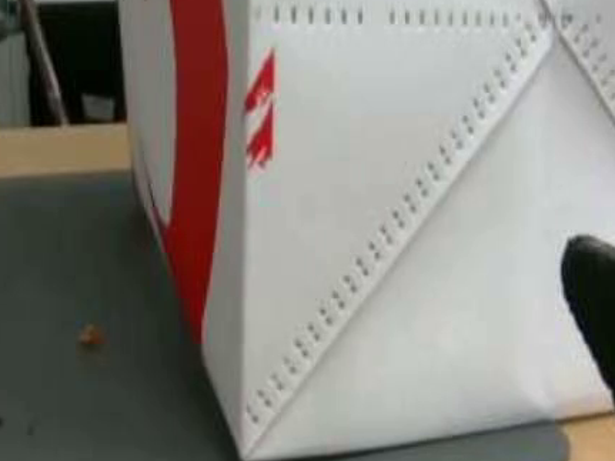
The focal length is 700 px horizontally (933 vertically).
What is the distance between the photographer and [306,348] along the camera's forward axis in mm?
198

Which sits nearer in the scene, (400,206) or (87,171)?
(400,206)

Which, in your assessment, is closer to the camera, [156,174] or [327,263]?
[327,263]

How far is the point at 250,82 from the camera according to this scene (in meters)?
0.18

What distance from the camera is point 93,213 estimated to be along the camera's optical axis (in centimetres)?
44.1

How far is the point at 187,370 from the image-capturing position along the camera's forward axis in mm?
258

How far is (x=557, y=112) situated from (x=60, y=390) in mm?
176

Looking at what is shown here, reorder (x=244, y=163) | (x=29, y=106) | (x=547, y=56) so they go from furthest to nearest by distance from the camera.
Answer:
(x=29, y=106), (x=547, y=56), (x=244, y=163)

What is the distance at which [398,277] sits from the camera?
0.20 meters

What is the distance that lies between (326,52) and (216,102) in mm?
35

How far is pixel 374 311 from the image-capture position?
20.4 cm

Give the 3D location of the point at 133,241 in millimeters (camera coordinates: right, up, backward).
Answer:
(-99, -5, -387)

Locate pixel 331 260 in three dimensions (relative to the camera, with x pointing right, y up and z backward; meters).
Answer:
(0.006, -0.006, -0.196)

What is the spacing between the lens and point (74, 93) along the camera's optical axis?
265.7 cm

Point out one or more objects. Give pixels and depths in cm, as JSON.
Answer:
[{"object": "takeout bag", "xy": [443, 62], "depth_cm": 19.8}]

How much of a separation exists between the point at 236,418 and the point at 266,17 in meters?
0.09

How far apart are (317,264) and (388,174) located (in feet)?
0.09

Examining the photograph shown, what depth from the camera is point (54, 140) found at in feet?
2.24
